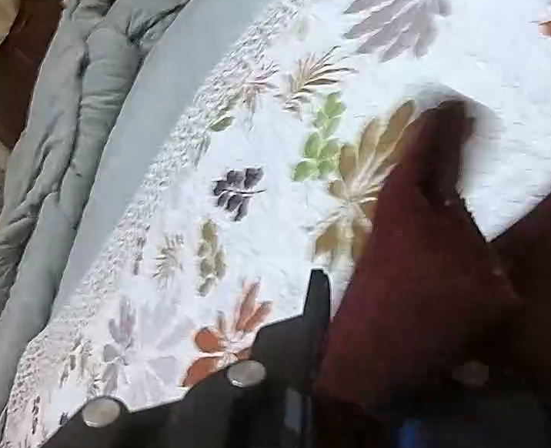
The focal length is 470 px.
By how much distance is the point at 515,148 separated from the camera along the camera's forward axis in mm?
232

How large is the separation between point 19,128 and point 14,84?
228 millimetres

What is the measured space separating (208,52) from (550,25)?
76.1 cm

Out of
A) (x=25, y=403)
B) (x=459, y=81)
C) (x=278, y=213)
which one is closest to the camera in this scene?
(x=459, y=81)

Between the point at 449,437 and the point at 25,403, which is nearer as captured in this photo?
the point at 449,437

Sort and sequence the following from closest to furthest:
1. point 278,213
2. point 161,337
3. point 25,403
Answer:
point 278,213 → point 161,337 → point 25,403

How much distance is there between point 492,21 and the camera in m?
0.282

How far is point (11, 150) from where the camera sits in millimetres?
2152

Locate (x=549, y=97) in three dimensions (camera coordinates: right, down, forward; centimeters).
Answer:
(15.1, -6.9, 22.3)

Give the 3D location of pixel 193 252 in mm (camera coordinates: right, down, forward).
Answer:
(-94, 34, 534)

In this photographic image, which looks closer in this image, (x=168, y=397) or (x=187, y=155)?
(x=168, y=397)

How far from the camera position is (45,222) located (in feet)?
4.148

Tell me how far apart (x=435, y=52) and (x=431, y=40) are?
1.7 centimetres

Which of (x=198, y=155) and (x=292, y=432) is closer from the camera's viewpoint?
(x=292, y=432)

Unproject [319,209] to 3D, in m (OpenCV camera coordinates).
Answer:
(0.034, -0.011, 0.358)

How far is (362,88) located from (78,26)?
145.3cm

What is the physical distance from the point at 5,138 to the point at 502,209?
2466mm

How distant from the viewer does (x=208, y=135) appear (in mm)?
637

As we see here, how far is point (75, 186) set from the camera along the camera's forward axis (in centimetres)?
130.0

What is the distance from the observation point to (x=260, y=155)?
1.591 feet

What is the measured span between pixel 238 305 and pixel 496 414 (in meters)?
0.348

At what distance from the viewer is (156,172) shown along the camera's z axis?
32.46 inches

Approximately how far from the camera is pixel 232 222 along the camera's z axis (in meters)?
0.481
